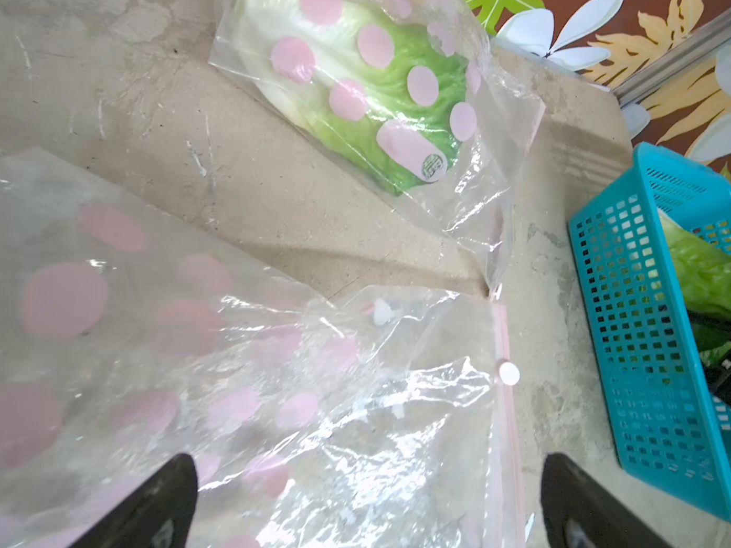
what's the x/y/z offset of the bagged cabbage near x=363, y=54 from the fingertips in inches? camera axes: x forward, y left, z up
(5.4, 0.3, 7.4)
